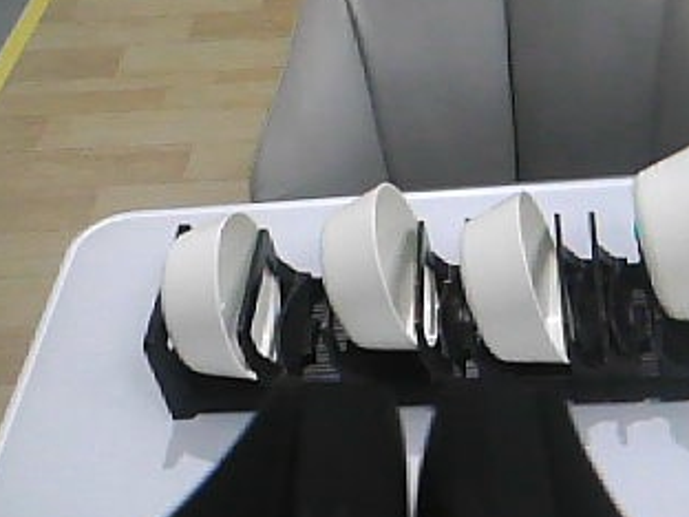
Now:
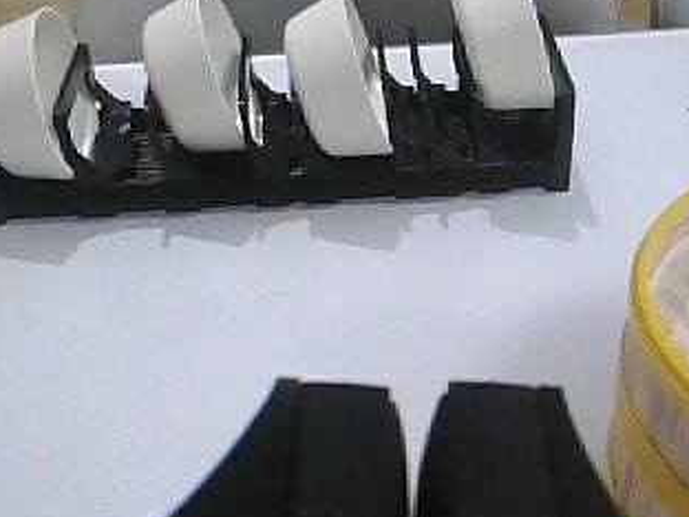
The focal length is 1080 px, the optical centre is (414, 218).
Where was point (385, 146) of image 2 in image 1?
[560, 357]
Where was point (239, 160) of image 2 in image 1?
[413, 361]
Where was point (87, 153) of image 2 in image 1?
[267, 349]
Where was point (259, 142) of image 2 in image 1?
[433, 339]
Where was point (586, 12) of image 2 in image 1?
out of view
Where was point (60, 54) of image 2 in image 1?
[242, 248]
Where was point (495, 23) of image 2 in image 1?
[681, 253]
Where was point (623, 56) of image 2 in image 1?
out of view
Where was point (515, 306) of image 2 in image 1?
out of view
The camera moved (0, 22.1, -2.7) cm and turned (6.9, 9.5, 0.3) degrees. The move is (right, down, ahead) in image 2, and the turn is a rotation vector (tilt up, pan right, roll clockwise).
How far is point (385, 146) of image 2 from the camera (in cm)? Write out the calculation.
In image 1: (560, 357)
Lens distortion: small
Without the rotation = (560, 357) rotated by (-6.9, -9.5, -0.3) degrees = (382, 490)
Disparity in y = 490 − 146 = 344 px
Pixels from centre = 490 − 218 = 272 px
Depth = (focal length × move down − pixels from centre × move ahead) ÷ disparity = (1080 × 22.1 − 272 × (-2.7)) ÷ 344 = (23868 − (-734.4)) ÷ 344 = 24602.4 ÷ 344 = 71.5 cm
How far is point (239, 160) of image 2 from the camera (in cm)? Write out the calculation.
In image 1: (413, 361)
Lens distortion: small
Without the rotation = (413, 361) rotated by (-6.9, -9.5, -0.3) degrees = (231, 500)
Disparity in y = 500 − 160 = 340 px
Pixels from centre = 500 − 218 = 282 px
Depth = (focal length × move down − pixels from centre × move ahead) ÷ disparity = (1080 × 22.1 − 282 × (-2.7)) ÷ 340 = (23868 − (-761.4)) ÷ 340 = 24629.4 ÷ 340 = 72.4 cm
